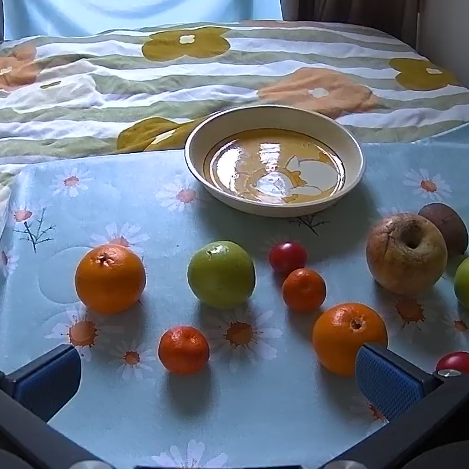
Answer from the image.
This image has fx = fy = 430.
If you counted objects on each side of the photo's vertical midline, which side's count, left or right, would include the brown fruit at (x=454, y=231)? right
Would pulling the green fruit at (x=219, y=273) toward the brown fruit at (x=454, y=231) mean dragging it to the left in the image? no
